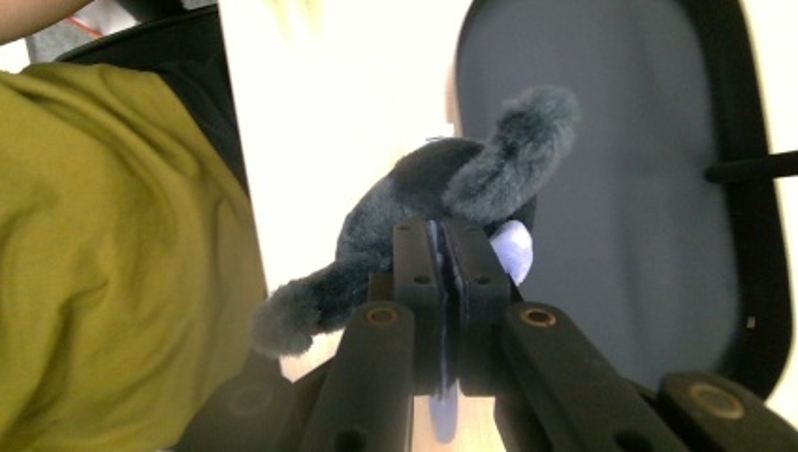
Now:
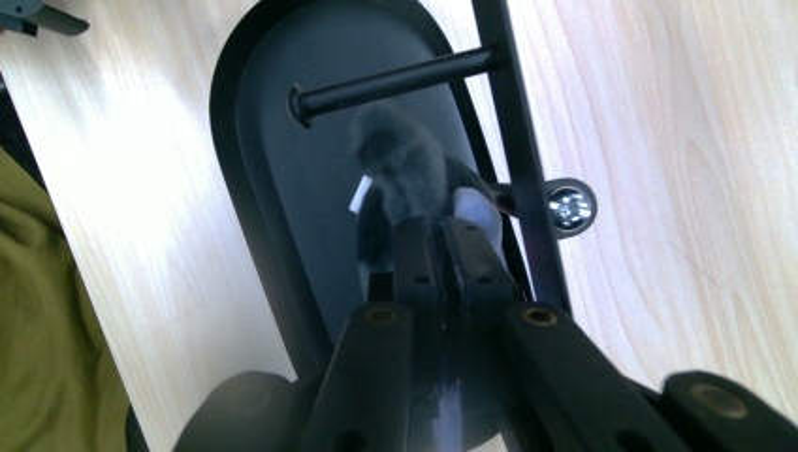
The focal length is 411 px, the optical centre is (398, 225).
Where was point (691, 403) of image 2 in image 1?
on the gripper
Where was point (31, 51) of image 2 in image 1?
out of view
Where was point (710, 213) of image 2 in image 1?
out of view
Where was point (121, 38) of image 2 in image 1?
out of view
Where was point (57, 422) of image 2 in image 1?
[173, 365]
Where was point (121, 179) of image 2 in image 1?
[319, 110]
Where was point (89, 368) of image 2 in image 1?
[214, 312]
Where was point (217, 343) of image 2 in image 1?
hidden
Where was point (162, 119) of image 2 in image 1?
[378, 53]
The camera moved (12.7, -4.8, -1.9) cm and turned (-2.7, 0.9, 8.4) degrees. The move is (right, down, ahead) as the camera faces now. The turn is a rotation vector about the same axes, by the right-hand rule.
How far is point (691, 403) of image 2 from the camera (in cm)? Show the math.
Same point in image 1: it moves with the camera, so can't triangulate
Depth ≈ 5.2 cm
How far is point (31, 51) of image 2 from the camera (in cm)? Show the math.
Same point in image 1: out of view, so can't triangulate
Depth ≈ 28.0 cm
